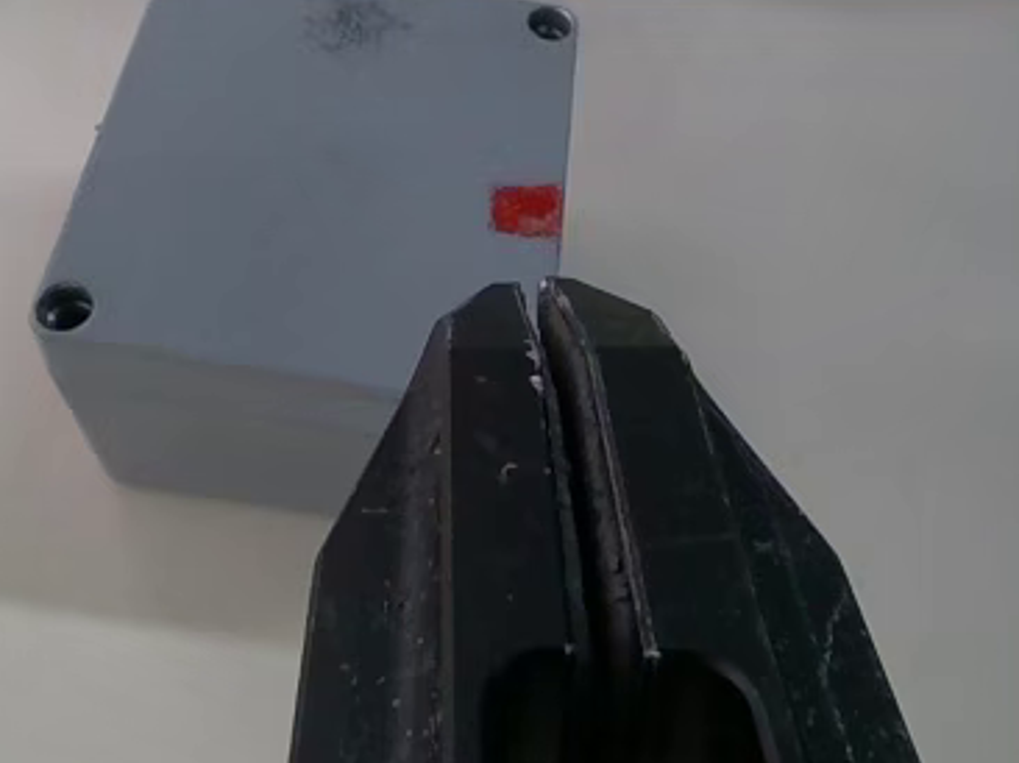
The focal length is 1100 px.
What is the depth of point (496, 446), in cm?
6.9
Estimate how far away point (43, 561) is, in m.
0.18
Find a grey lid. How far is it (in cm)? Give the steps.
Pixel: (332, 160)
Opposite edges: (96, 151), (558, 223)
Apparent size = sqrt((558 - 96)^2 + (223 - 151)^2) = 468 px
Real size ≈ 6.9 cm
Depth = focal length * real size / apparent size = 1100 * 6.9 / 468 = 16.2 cm
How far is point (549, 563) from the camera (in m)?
0.06
